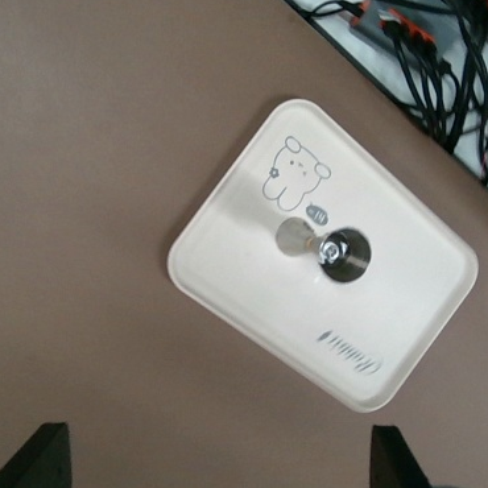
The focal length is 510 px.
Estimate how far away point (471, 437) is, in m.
0.646
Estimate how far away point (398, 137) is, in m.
0.534
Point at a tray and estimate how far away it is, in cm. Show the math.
Pixel: (236, 259)
Edges: (263, 347), (390, 176)
Apparent size = √((390 - 263)² + (347 - 176)²) = 213 px
Physical size ≈ 22.5 cm
Distance from the camera = focal length × physical size / apparent size = 510 × 22.5 / 213 = 53.9 cm
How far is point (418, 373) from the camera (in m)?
0.603
